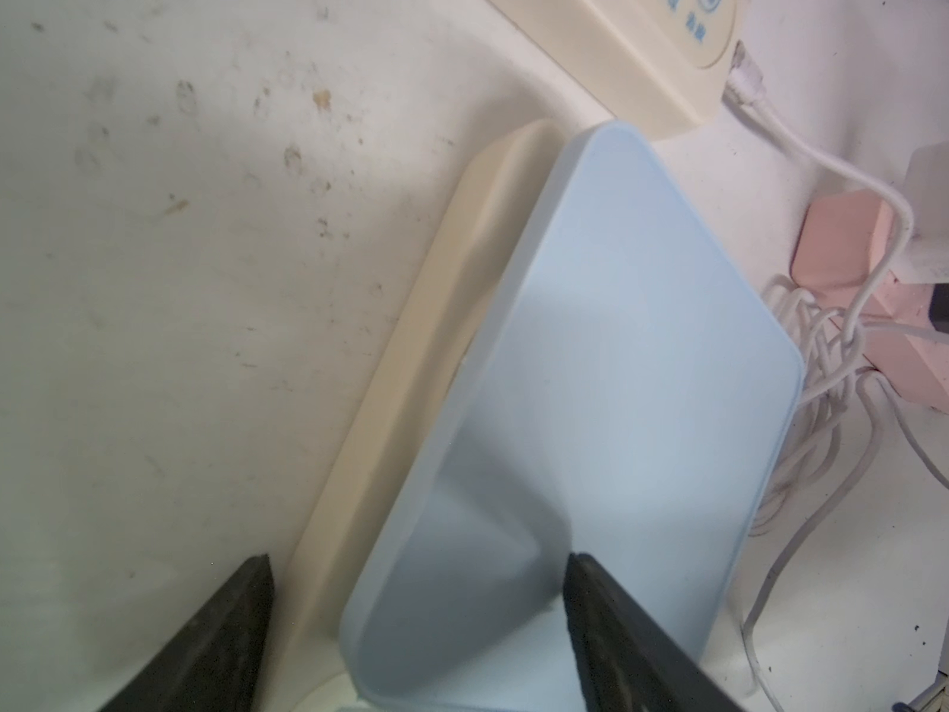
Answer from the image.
**wrist camera: gripper needs up or down to point at the pink power strip?**
up

**How deep is the pink power strip relative to the fingertips, in the gripper's pointing direction in cm? Round it.**
12

**is the pink power strip left of the jaws
(yes/no)**
no

